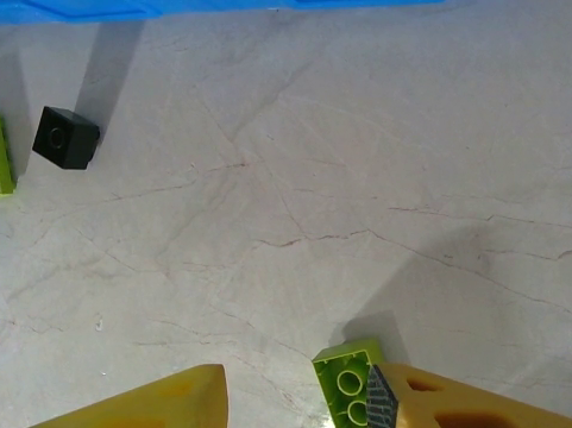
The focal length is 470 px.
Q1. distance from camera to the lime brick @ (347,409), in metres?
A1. 0.240 m

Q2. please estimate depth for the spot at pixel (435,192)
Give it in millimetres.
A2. 234 mm

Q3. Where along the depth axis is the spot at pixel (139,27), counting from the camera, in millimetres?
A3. 297 mm

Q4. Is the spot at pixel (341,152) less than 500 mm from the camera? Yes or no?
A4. Yes

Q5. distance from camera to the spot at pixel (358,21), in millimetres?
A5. 242 mm

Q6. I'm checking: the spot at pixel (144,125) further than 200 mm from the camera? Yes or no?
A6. Yes

